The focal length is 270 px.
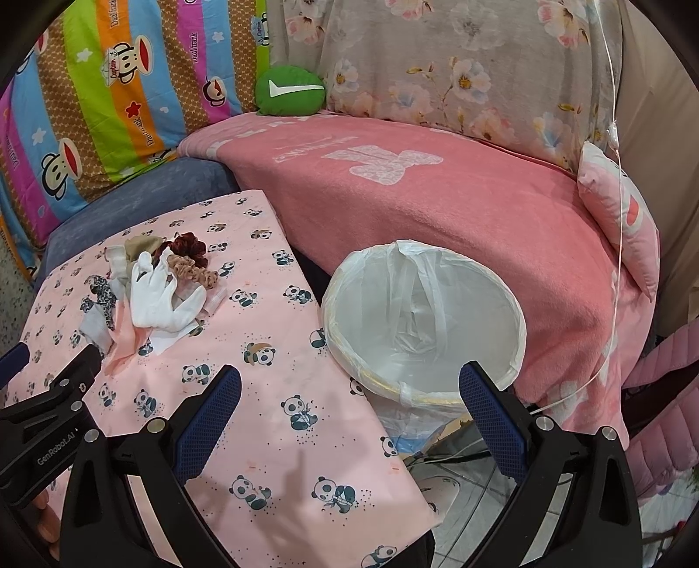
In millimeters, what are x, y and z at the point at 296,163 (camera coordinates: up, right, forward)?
(296, -123, 555)

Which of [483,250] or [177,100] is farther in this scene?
[177,100]

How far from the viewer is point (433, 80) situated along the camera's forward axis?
739 mm

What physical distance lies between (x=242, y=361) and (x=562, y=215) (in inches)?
25.60

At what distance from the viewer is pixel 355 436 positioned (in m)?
0.211

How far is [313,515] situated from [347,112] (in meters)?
1.386

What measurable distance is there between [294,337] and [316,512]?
17.7cm

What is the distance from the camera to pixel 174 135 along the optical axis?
2.664ft

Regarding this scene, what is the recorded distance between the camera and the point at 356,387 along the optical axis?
0.813 ft

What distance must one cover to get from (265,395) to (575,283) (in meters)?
0.446

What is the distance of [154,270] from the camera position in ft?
0.887

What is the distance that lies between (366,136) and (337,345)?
72.8 centimetres

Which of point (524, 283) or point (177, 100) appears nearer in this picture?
point (524, 283)

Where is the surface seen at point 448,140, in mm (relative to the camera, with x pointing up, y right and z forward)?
(515, 326, 759)

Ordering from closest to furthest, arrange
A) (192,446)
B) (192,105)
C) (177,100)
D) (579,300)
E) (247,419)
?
(192,446)
(247,419)
(579,300)
(177,100)
(192,105)

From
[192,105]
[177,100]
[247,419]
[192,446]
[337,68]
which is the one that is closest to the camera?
[192,446]

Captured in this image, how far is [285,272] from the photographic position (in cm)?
35.6

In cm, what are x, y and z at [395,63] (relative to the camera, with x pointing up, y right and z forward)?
(90.4, 17.4, 76.3)

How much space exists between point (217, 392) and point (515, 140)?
1058 mm

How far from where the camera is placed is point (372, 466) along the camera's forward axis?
192 millimetres

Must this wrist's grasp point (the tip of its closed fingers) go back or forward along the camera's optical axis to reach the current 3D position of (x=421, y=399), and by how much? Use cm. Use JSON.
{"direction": "forward", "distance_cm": 9.0}

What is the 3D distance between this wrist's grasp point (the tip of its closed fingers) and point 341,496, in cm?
13.3

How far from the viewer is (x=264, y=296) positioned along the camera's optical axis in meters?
0.324

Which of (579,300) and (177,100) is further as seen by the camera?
(177,100)

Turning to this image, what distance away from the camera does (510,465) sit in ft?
0.201

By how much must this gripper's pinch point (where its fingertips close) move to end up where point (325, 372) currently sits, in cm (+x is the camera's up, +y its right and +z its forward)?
(-3.9, -2.6, 12.6)

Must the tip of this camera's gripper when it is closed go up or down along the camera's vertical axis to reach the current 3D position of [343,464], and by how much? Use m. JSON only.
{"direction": "down", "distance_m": 0.104}
